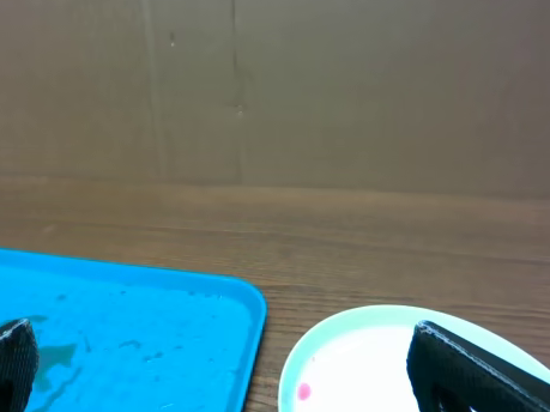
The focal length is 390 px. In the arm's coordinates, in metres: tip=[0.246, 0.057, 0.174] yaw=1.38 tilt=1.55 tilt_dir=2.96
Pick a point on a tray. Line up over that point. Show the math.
Tray: at (147, 331)
Where the gripper would land: below the image
Error right in the image ≈ -0.082 m
Error up in the image ≈ 0.199 m
Image right, in the arm's axes = (cos(yaw), sin(yaw)) = (cos(1.38), sin(1.38)) = (0.190, 0.982)
Image up, in the arm's axes = (-sin(yaw), cos(yaw)) = (-0.982, 0.190)
Move = error right × image right + error up × image up = -0.082 × (0.190, 0.982) + 0.199 × (-0.982, 0.190) = (-0.211, -0.043) m
Goal = tip + move = (0.246, 0.057) + (-0.211, -0.043) = (0.035, 0.014) m
Length of the move = √((-0.211)² + (-0.043)²) = 0.215 m
Already lined up (within 0.02 m)? 0.215 ≥ 0.02, so no
